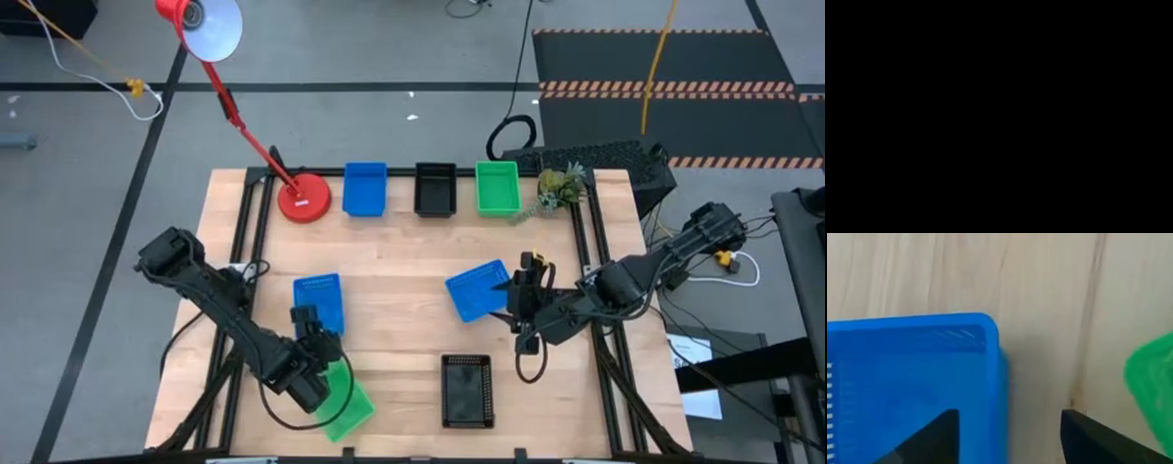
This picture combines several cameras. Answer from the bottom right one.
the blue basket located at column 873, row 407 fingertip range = 0.13m
